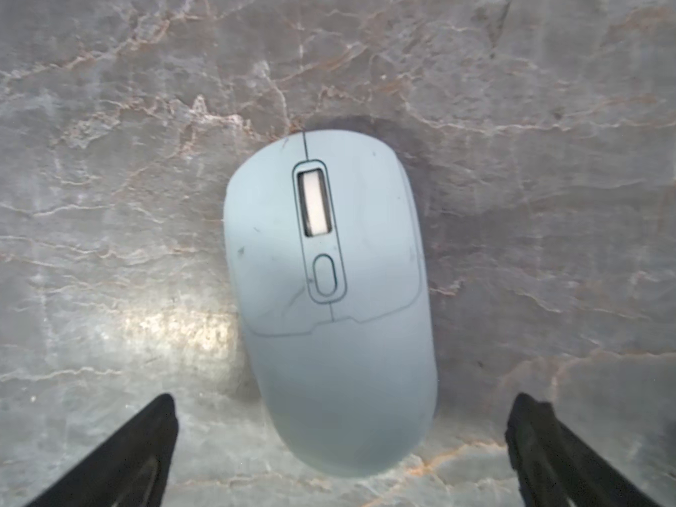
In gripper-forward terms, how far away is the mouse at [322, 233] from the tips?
1.8 cm.
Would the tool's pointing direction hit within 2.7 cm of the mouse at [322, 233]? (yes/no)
No.
